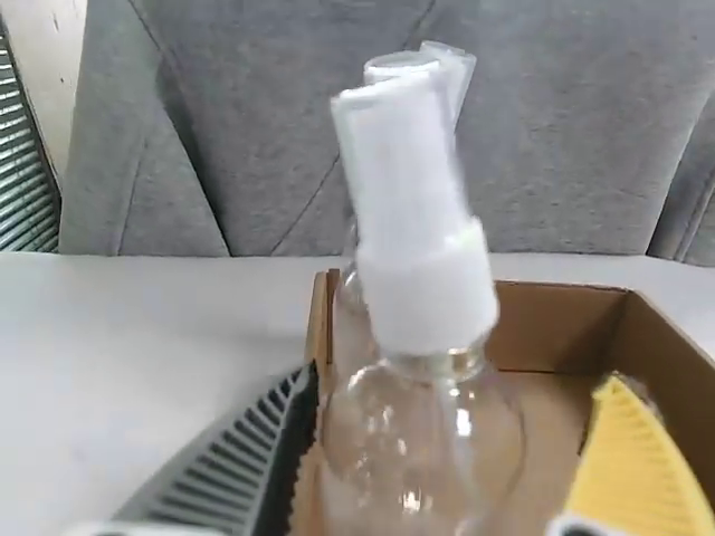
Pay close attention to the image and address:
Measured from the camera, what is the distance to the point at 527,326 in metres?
0.247

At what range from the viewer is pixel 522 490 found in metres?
0.197

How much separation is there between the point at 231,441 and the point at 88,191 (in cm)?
28.9

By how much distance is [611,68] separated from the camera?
301 mm

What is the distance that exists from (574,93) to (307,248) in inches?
7.79

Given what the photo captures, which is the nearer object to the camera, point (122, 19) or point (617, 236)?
point (122, 19)

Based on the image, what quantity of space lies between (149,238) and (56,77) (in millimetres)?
637

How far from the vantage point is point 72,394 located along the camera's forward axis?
0.744ft

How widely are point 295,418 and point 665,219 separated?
0.378 metres

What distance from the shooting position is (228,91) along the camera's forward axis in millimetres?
297

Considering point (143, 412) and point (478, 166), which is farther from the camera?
point (478, 166)

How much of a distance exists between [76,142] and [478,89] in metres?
0.247

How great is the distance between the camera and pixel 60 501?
0.589 feet

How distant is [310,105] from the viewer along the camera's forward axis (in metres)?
0.305

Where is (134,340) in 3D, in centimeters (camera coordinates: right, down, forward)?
(-11.7, 3.7, 26.5)

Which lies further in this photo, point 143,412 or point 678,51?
point 678,51

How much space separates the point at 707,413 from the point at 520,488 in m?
0.075

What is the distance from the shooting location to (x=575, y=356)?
25.2cm

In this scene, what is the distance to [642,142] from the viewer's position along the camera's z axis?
1.049ft

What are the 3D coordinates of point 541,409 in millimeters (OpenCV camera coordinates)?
(85, 65, 237)

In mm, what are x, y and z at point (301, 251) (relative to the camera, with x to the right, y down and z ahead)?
(-41, -13, 363)
